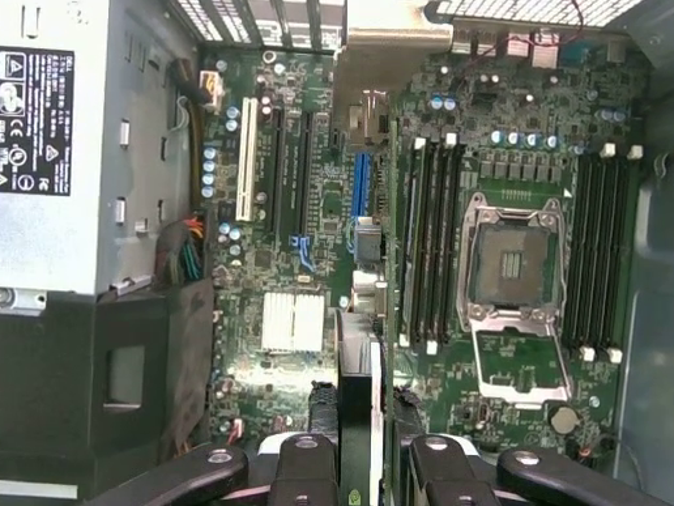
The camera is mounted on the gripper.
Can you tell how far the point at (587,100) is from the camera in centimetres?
I'd say 37.2 cm.
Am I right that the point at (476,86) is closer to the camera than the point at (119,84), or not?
No
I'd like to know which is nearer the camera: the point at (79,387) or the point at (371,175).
The point at (79,387) is closer.
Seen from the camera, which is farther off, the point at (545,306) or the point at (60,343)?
The point at (545,306), by depth.
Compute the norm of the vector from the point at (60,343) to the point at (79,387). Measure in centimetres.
It comes to 2.2 cm.
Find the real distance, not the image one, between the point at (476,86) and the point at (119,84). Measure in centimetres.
About 24.2 cm.
